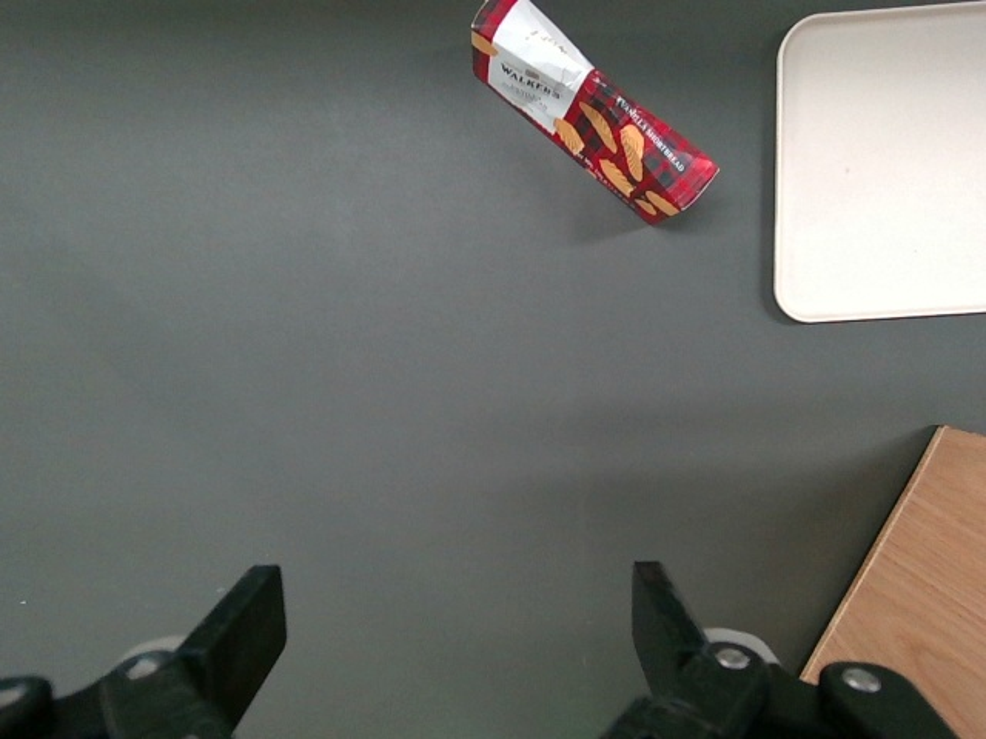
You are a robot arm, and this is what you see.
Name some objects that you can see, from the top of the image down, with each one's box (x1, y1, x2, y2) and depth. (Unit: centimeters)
1. red cookie box: [473, 0, 718, 223]; 45.0 cm
2. white tray: [775, 2, 986, 322]; 53.0 cm

